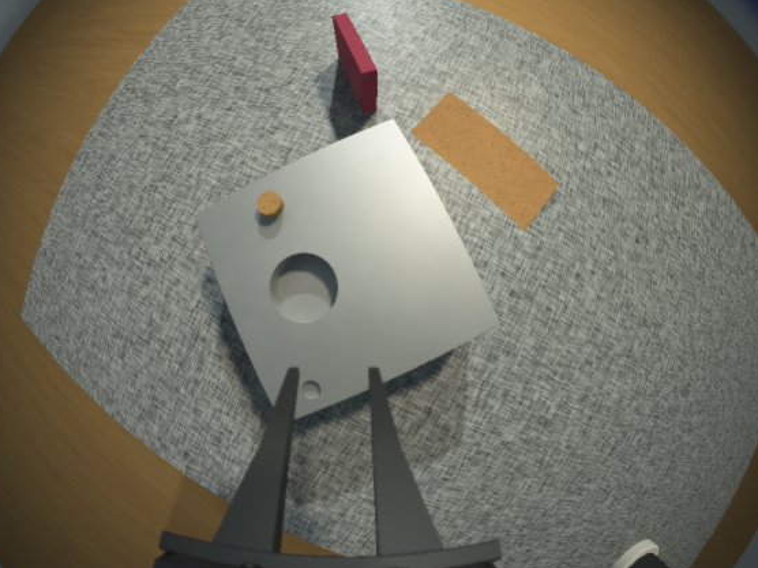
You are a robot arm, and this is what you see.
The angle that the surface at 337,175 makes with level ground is 0 degrees.
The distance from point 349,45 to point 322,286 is 19.1 cm.
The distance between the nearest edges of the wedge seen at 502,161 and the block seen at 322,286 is 3.4 cm.
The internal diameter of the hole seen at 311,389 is 1.2 cm.
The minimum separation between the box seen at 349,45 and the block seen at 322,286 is 5.1 cm.
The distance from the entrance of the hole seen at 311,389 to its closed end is 0.5 cm.
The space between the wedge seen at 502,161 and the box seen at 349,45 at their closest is 3.7 cm.
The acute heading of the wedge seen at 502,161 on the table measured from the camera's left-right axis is 42 degrees.
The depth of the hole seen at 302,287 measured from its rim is 1.5 cm.
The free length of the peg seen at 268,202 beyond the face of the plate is 0.9 cm.
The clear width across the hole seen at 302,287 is 4.2 cm.
